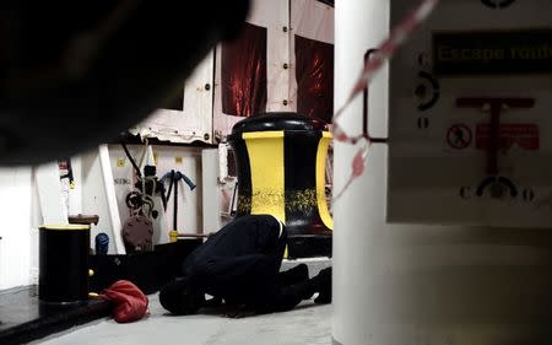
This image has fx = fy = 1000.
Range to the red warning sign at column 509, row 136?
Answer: 4129 mm
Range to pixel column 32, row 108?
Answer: 2840 mm
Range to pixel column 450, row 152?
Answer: 4150 mm
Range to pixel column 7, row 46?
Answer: 2793 mm
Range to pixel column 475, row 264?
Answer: 4382 mm
